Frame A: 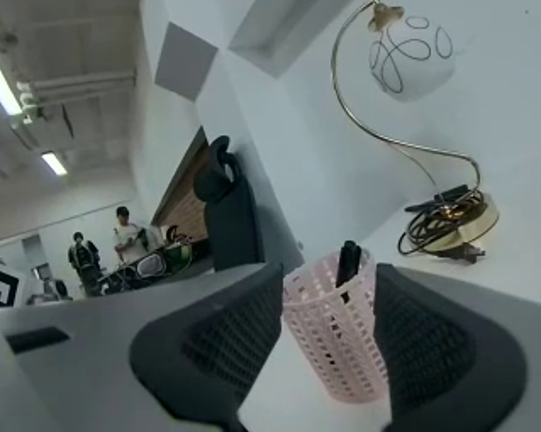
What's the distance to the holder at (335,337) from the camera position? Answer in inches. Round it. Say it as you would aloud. Seven inches
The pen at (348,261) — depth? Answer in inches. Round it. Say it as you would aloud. Seven inches
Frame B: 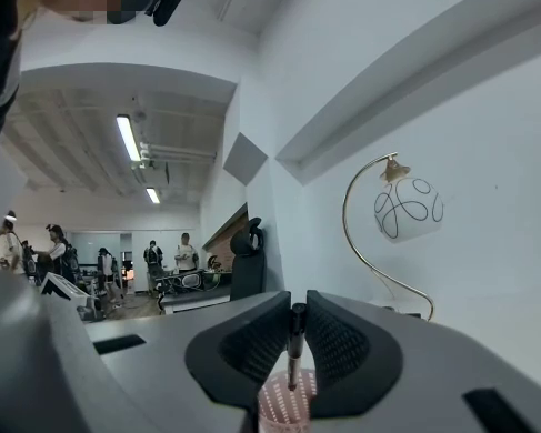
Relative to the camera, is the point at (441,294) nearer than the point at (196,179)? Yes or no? Yes
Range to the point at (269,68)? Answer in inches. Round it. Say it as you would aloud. Thirty-eight inches
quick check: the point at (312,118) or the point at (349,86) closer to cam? The point at (349,86)
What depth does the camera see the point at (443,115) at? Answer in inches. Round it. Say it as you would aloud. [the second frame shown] Eleven inches
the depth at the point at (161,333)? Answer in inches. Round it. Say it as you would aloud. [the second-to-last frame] Three inches
